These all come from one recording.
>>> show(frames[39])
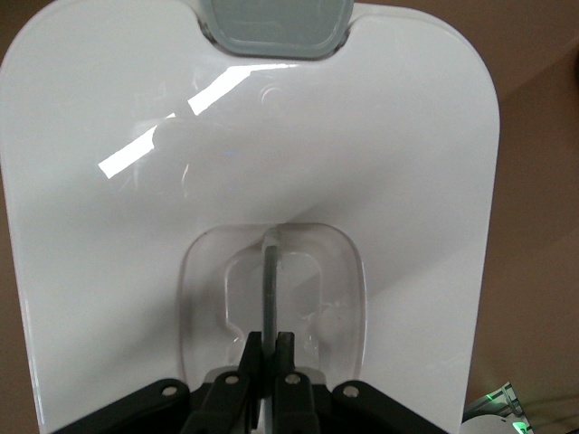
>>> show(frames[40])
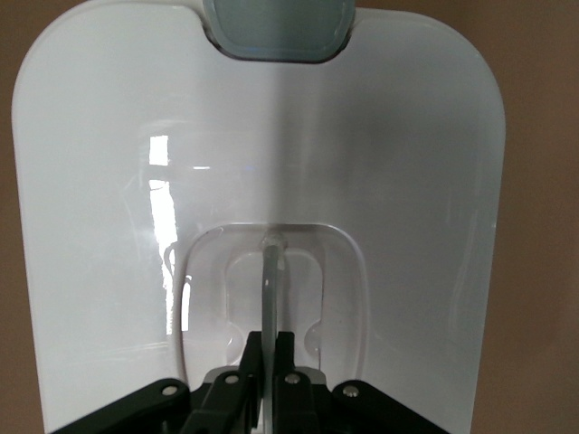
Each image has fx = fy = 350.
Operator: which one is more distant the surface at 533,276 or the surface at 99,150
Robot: surface at 533,276
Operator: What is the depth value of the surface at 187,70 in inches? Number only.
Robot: 7.2
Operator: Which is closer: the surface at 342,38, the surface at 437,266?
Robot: surface at 342,38
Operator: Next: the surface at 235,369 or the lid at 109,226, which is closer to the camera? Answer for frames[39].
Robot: surface at 235,369
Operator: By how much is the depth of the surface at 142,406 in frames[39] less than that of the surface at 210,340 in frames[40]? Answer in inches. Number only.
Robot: 4.1
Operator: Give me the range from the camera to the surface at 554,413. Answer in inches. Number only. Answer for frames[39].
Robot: 25.8
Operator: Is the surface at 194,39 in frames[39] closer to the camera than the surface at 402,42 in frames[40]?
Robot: Yes.
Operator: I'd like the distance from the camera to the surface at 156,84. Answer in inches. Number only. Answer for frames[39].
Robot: 5.8
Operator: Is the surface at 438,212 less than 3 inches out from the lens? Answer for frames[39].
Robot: No.
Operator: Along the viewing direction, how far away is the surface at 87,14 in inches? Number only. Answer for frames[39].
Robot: 5.3
